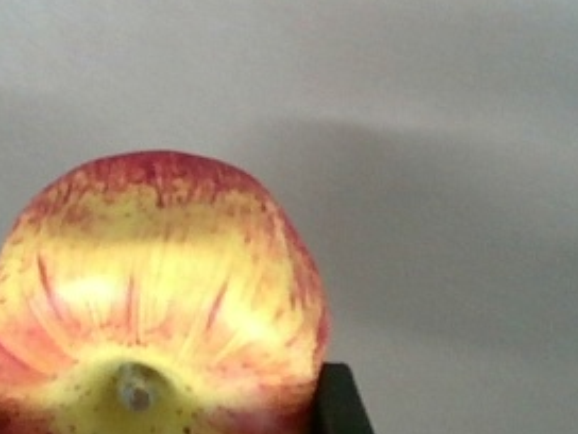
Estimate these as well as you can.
Operator: i need the depth for the spot at pixel <207, 205>
In centimetres, please.
Robot: 14.4
Operator: Tell me: the spot at pixel <7, 101> or the spot at pixel <73, 428>, which is nearer the camera?
Robot: spot at pixel <73, 428>
Operator: Estimate how far from the lens the spot at pixel <264, 156> is. In centimetres, please.
Robot: 29.6
Operator: Give me the depth of the spot at pixel <440, 298>. In centimetres, please.
Robot: 30.8
Operator: please estimate depth for the spot at pixel <219, 103>
In centimetres, please.
Robot: 29.1
Operator: How far apart are the spot at pixel <362, 273> and the spot at pixel <219, 103> in real space, point to point (centimetres)?
Robot: 8.0
Operator: How far from the camera would you say the spot at pixel <362, 273> is (centimetres)?
Robot: 30.6
